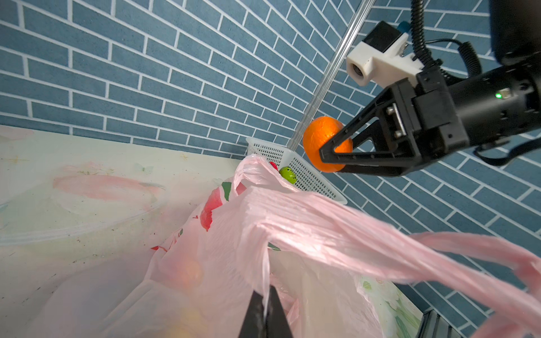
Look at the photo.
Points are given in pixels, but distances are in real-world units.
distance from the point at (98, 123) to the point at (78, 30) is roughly 7.3 inches
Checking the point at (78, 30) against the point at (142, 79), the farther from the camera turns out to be the point at (142, 79).
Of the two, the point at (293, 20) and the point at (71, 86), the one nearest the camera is the point at (71, 86).
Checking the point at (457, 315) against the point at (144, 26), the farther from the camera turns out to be the point at (457, 315).
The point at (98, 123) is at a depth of 19.1 inches.
